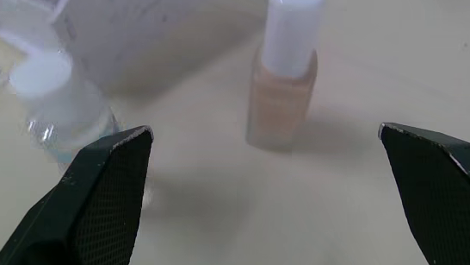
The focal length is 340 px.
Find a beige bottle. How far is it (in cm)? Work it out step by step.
Pixel: (285, 64)
Endpoints: (255, 59), (316, 67)
Apparent span = sqrt((316 - 255)^2 + (67 - 59)^2) = 62 px
Real span: about 3.2 cm
Distance = focal length * real span / apparent span = 340 * 3.2 / 62 = 17.5 cm
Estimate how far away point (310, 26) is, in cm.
15.4
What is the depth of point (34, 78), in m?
0.123
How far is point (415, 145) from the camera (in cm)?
8.3
